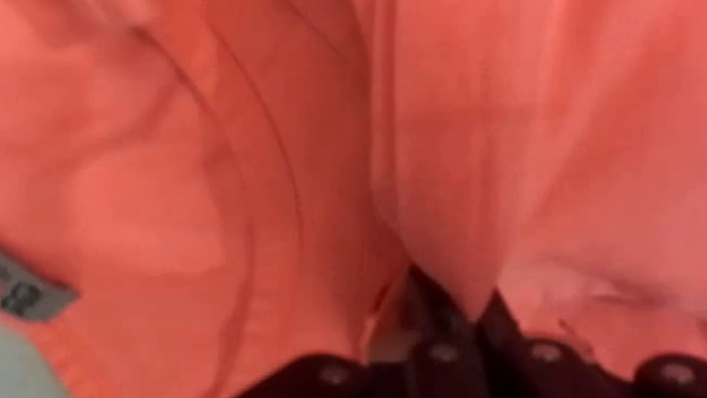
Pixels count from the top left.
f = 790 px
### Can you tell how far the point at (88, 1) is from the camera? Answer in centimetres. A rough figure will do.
17cm

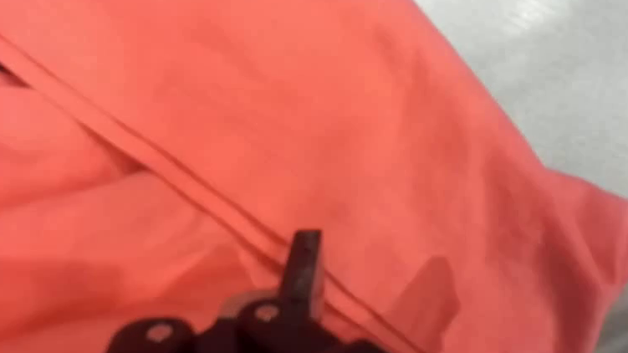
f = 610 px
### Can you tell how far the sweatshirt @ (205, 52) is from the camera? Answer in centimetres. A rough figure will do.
20cm

